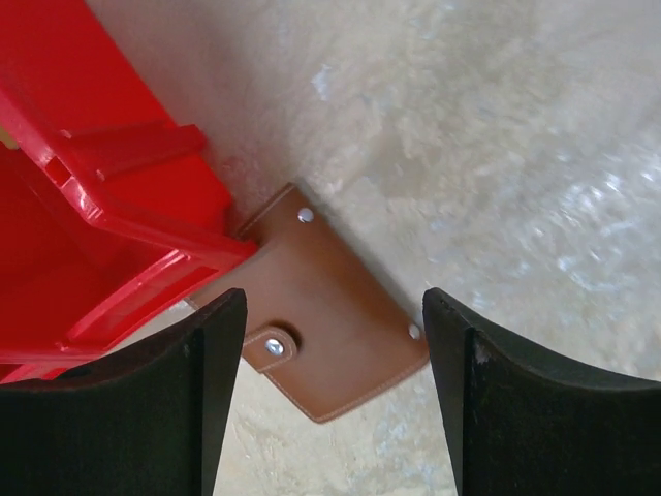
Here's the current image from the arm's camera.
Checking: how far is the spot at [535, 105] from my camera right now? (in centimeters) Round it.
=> 15 cm
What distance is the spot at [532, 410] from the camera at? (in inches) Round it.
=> 3 in
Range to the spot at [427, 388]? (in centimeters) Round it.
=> 21 cm
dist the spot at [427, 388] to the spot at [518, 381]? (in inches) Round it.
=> 6 in
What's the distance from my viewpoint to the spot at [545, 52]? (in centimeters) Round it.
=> 14 cm
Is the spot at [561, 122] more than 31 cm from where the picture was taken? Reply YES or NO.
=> NO
